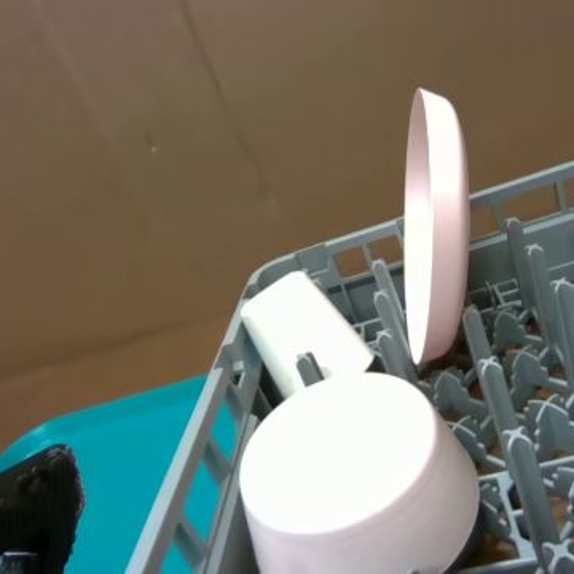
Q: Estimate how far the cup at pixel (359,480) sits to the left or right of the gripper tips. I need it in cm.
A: right 1.4
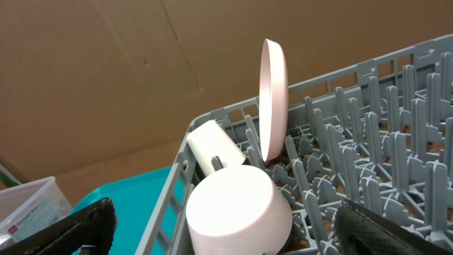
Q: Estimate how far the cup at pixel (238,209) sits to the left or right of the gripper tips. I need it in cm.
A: right 1.3
